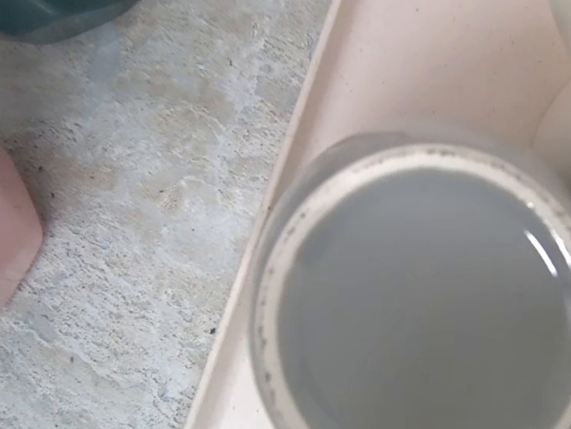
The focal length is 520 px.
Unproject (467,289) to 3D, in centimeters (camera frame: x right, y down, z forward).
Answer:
(2.7, 1.1, 7.5)

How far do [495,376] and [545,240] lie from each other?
2.1 centimetres

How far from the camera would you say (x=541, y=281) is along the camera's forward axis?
7.1 centimetres

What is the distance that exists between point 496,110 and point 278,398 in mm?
129

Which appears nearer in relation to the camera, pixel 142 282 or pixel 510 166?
pixel 510 166

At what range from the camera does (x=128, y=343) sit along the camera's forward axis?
0.202 metres

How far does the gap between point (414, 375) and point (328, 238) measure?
0.023m

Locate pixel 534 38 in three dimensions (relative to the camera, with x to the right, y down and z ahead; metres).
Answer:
(0.086, -0.057, 0.165)

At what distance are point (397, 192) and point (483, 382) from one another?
0.030 m

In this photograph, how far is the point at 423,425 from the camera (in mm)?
76

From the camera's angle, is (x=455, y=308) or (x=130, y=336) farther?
(x=130, y=336)

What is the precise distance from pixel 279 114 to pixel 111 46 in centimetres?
6.3

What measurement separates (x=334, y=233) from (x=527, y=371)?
0.035 meters

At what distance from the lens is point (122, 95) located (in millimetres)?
205

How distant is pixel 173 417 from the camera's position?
197 mm

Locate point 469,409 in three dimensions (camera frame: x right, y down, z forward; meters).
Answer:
(0.028, 0.028, 0.074)

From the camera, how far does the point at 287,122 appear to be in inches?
7.47

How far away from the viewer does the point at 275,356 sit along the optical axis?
3.14 inches

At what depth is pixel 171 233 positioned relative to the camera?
0.654 ft

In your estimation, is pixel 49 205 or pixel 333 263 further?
pixel 49 205

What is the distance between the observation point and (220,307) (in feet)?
0.637
